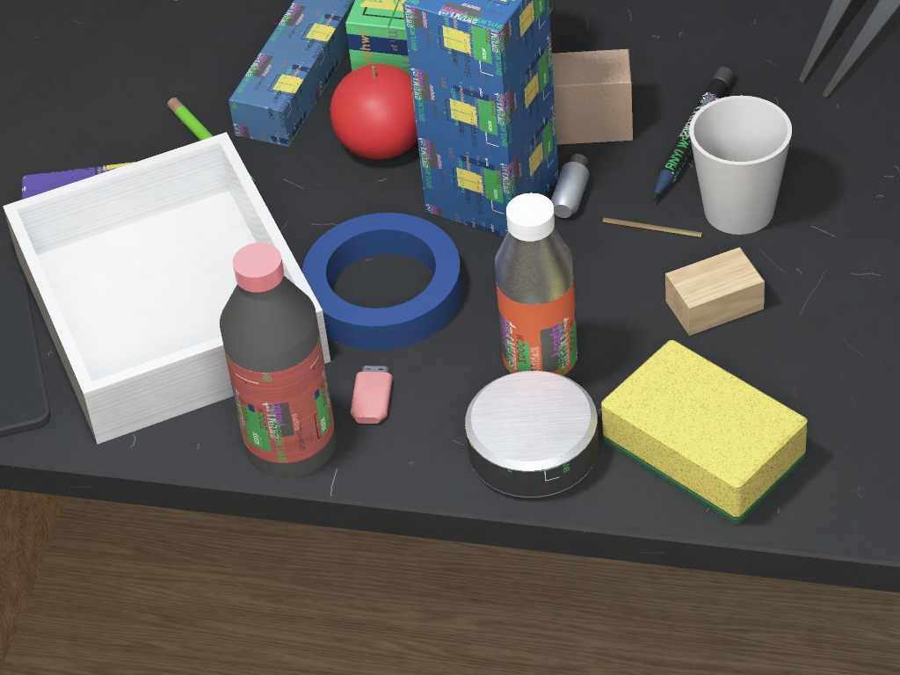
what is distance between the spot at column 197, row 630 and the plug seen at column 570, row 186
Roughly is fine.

~0.9 meters

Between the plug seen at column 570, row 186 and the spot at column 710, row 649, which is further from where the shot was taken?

The spot at column 710, row 649 is the more distant one.

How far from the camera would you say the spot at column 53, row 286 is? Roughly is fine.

It's about 1.8 meters away.

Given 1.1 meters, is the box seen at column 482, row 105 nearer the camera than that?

no

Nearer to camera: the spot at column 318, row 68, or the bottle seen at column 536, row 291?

The bottle seen at column 536, row 291 is nearer the lens.

